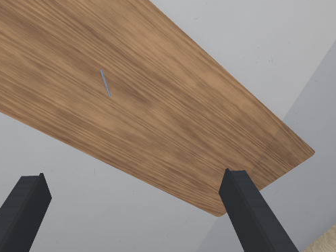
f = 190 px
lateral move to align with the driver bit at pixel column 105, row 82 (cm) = 4.0 left
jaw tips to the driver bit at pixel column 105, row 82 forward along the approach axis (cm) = 17.9
